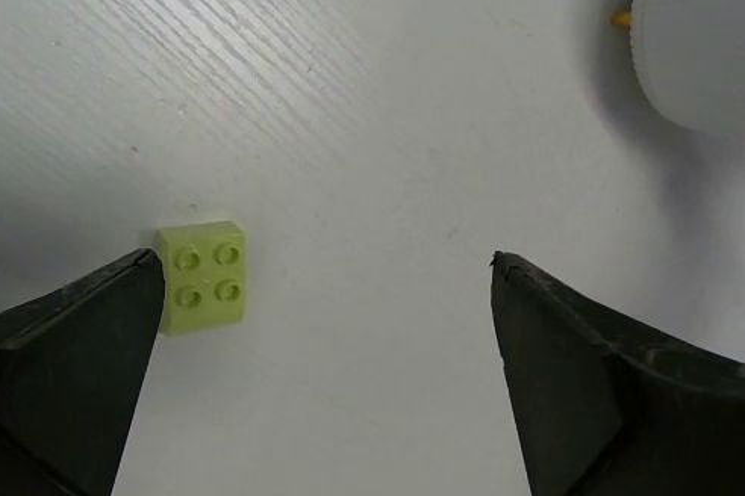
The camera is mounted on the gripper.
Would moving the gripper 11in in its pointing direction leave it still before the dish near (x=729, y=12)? No.
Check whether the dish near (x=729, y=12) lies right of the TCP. Yes.
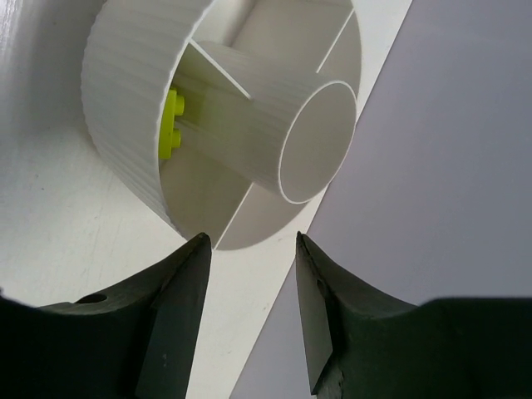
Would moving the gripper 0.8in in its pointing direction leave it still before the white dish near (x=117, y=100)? Yes.
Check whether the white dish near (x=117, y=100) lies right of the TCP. No.
